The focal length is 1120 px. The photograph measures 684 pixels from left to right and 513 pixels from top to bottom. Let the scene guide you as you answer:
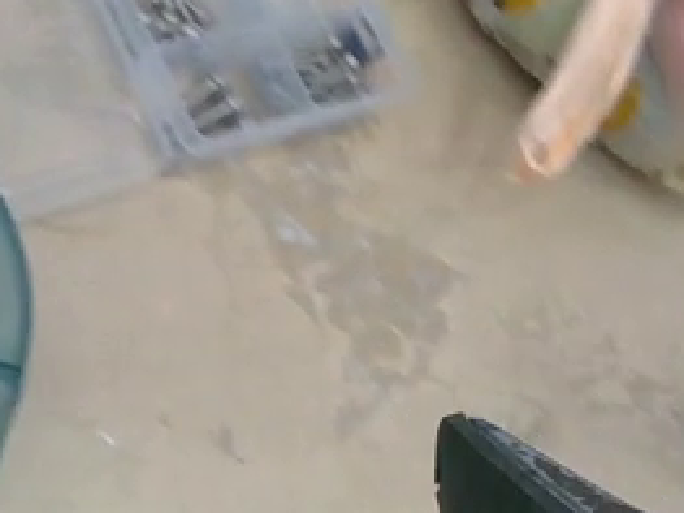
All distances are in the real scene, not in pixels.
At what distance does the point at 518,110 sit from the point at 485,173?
0.053 meters

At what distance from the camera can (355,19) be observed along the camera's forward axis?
1.879 ft

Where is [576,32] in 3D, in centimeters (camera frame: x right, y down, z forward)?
(10.5, -10.4, 54.2)

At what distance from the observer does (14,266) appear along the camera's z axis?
35.2cm

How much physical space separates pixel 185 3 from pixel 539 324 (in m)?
0.238

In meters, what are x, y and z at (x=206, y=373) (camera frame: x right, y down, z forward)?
(-0.059, 0.050, 0.471)

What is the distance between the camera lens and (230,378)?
1.565 ft

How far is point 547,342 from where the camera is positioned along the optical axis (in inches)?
22.96

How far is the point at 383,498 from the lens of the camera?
496mm

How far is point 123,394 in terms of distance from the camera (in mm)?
448

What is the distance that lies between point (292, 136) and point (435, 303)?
0.106m

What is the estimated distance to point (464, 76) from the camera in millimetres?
624

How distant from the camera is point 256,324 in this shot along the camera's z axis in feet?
1.624

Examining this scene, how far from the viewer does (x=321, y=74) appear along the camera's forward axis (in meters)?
0.547

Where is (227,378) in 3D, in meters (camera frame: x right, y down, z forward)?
(-0.050, 0.052, 0.477)
